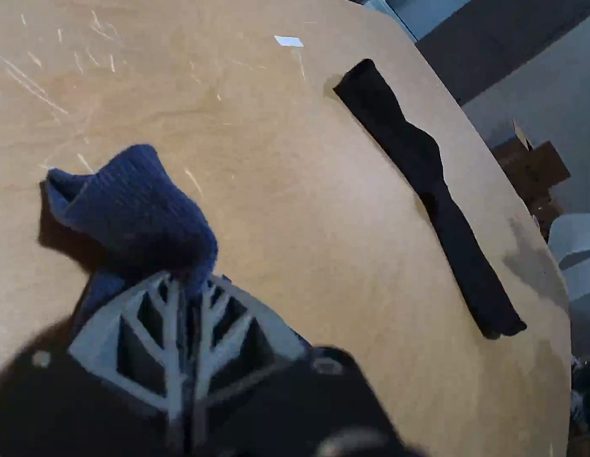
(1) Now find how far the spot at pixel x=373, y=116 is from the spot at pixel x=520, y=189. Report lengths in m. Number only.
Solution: 3.442
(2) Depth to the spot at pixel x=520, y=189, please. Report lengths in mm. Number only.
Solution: 3374
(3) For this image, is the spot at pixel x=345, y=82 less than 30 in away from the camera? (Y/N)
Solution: Y
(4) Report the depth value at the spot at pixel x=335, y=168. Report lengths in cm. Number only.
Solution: 30.2
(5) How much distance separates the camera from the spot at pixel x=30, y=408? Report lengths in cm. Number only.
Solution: 6.2
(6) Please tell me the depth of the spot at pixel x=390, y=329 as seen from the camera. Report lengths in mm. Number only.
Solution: 259
